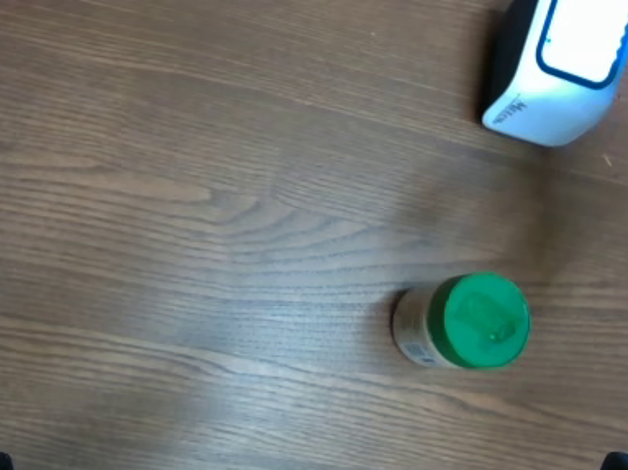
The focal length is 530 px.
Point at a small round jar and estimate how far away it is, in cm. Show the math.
Pixel: (463, 321)
Edges: (389, 320), (530, 320)
Span in pixels = 530 - 389 = 141 px
Actual span ≈ 10.3 cm
Distance from the camera = focal length · actual span / span in pixels = 530 · 10.3 / 141 = 38.7 cm
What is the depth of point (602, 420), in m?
0.46
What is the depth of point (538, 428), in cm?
45.0
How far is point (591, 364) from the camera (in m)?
0.47
